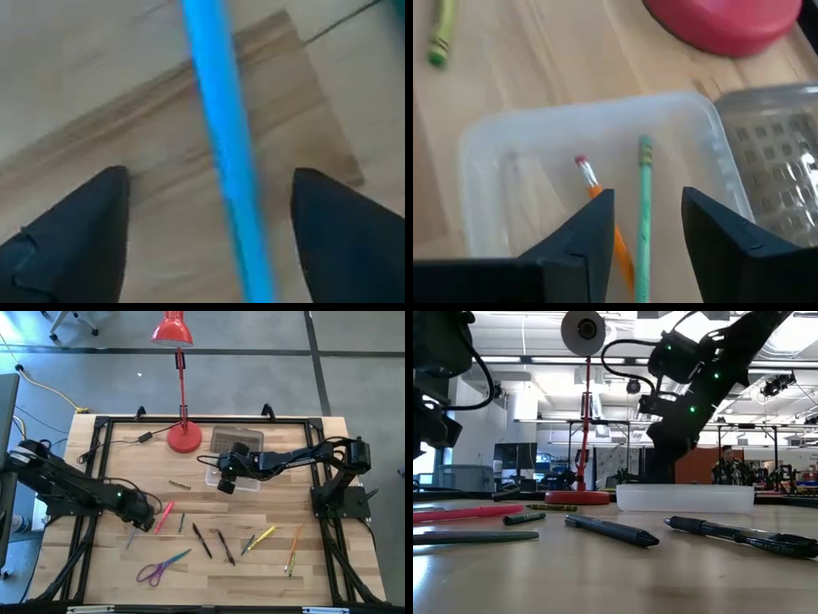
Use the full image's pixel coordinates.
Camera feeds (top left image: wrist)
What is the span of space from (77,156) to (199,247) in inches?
1.32

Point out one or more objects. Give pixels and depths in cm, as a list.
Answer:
- blue pencil [211,100]: 9.7 cm

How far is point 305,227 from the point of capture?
100 millimetres

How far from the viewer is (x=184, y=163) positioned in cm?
10.7

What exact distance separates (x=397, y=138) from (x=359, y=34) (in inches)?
0.95

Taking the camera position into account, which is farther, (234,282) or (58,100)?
(234,282)

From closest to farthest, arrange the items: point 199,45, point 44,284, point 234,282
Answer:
1. point 44,284
2. point 199,45
3. point 234,282

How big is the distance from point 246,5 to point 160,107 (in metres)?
0.03

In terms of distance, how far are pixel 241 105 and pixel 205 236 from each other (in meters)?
0.03

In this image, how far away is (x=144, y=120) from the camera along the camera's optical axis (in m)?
0.10

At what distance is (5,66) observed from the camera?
0.308ft

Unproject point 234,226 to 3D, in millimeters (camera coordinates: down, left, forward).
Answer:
(15, -6, 110)

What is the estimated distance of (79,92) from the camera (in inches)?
3.84

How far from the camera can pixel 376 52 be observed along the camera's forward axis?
3.90 inches

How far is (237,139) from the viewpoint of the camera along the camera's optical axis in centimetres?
10.1

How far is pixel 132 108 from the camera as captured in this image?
0.10 metres

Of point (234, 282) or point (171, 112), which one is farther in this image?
point (234, 282)

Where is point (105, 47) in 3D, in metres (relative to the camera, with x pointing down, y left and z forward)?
(-0.019, 0.018, 0.094)
